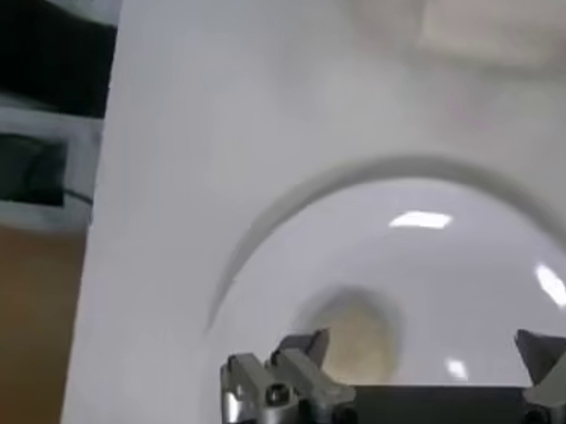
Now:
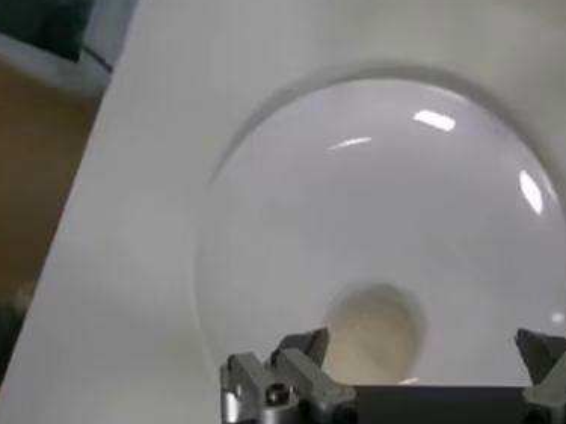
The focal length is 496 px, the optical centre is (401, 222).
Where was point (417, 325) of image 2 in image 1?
hidden
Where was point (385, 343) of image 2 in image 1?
out of view
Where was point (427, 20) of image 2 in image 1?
[409, 94]
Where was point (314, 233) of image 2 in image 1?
[342, 345]
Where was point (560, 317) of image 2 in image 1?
out of view
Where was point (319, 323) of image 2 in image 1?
out of view
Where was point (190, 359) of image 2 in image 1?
out of view
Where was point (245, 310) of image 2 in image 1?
out of view
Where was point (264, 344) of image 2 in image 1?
out of view
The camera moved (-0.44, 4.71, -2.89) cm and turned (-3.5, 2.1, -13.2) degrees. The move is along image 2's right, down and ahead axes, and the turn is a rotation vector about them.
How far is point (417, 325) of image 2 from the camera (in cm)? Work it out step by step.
Same point in image 1: hidden, so can't triangulate
Estimated depth ≈ 41.7 cm
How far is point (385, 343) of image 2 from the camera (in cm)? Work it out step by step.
Same point in image 1: out of view, so can't triangulate
Estimated depth ≈ 41.5 cm
